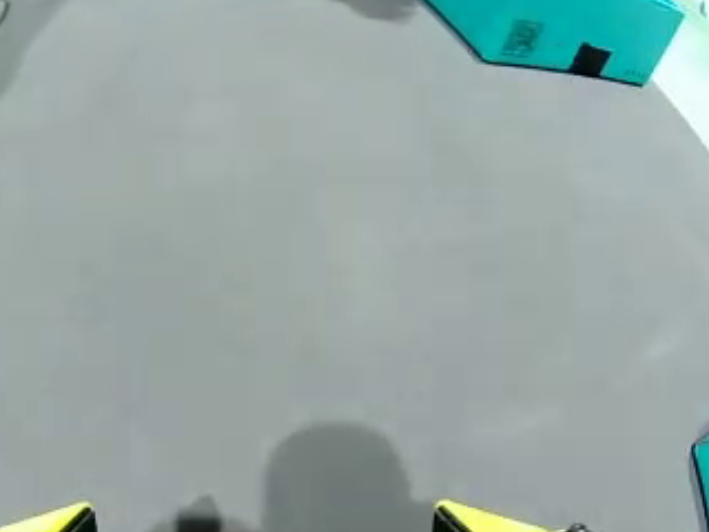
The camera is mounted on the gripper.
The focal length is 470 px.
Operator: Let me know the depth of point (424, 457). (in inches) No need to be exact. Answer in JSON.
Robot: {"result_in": 9}
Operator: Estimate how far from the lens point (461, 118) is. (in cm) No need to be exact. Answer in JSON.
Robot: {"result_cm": 39}
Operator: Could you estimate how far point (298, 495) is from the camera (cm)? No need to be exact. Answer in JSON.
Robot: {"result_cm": 21}
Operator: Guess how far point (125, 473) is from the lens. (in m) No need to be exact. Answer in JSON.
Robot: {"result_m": 0.20}
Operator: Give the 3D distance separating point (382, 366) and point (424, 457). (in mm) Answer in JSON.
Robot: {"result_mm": 55}
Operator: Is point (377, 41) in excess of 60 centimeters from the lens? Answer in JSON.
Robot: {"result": false}
